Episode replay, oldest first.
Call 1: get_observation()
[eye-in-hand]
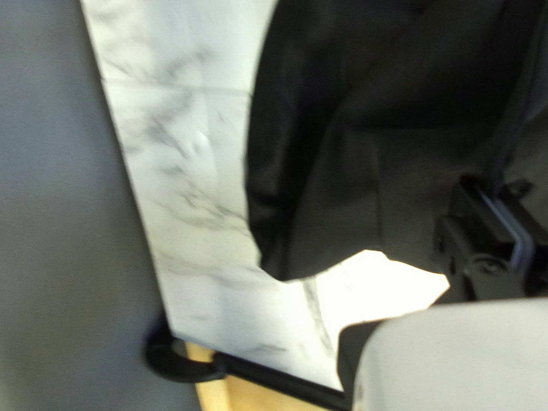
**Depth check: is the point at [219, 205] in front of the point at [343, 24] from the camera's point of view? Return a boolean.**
False

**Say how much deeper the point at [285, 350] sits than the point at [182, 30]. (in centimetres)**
12.9

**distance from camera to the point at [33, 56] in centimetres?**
34.7

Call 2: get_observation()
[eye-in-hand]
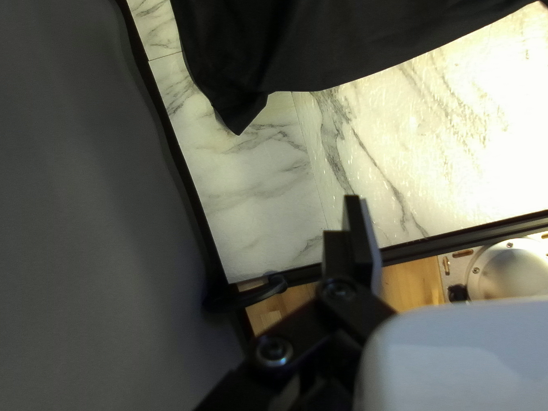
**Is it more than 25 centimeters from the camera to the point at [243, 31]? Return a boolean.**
True

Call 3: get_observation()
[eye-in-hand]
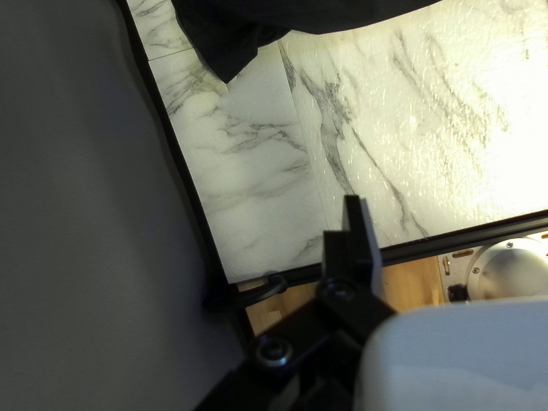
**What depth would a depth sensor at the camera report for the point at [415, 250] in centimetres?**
54.8

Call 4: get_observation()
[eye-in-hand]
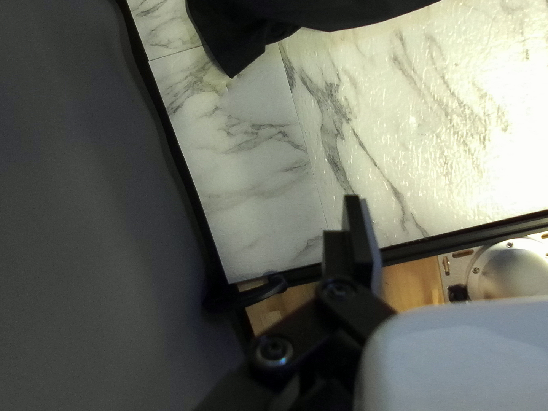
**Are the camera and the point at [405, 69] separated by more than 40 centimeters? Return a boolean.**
True

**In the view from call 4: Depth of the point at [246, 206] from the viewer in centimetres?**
56.1

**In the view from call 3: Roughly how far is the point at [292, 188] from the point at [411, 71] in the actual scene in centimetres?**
20.3

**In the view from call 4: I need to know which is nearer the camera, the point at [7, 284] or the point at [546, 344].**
point at [546, 344]

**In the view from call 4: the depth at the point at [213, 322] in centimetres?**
58.5

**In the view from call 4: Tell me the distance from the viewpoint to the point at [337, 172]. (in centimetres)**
53.4

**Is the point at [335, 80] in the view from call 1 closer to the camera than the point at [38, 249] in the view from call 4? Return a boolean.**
True

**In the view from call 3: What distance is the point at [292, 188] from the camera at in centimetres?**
54.7

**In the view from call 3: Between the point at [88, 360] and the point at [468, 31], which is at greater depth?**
point at [468, 31]

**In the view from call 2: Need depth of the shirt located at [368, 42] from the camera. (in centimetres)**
47.5

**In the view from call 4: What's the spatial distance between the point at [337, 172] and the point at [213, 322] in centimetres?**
26.8

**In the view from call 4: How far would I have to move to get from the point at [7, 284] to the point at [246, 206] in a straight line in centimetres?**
30.5

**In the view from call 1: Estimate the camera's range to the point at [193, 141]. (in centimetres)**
36.5

